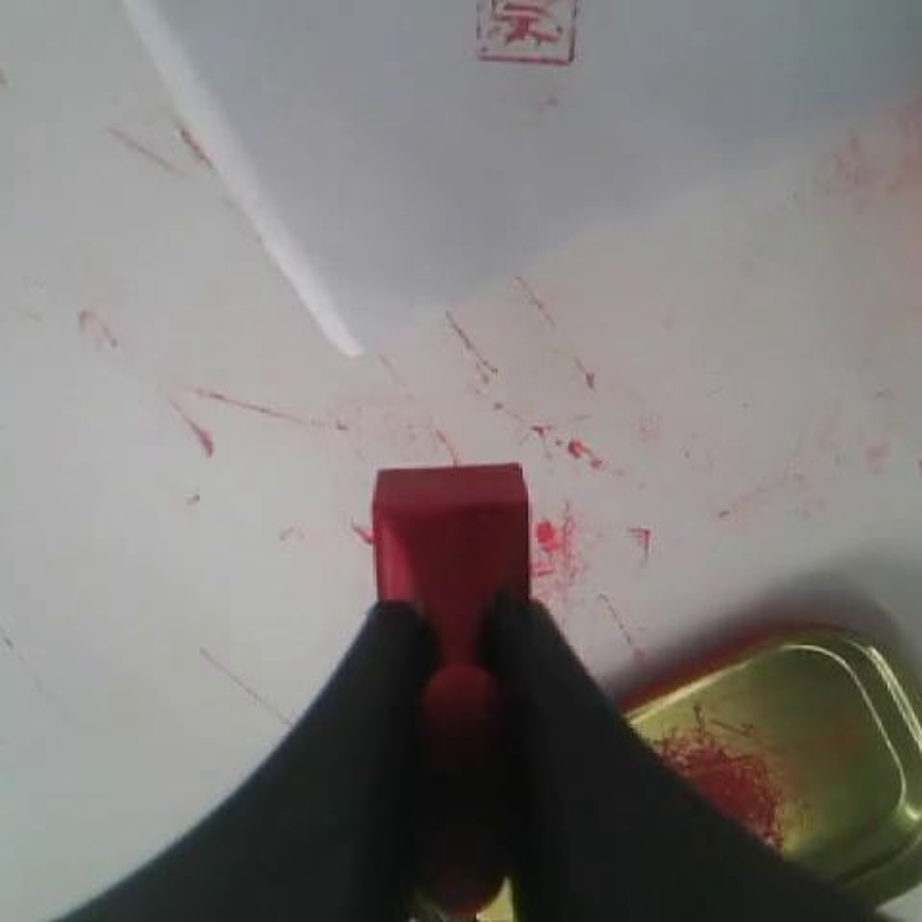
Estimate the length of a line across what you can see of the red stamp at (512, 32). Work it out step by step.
Actual span ~ 1.9 cm
Edges: (477, 32), (575, 32)
Span in the image = 575 - 477 = 98 px
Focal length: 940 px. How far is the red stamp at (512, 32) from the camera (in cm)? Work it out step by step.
Depth = focal length * actual span / span in the image = 940 * 1.9 / 98 = 18.2 cm
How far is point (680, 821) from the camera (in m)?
0.071
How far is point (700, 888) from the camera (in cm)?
6.2
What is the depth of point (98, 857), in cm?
23.8
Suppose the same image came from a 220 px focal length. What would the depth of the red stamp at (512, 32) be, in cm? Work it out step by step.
Depth = focal length * actual span / span in the image = 220 * 1.9 / 98 = 4.3 cm
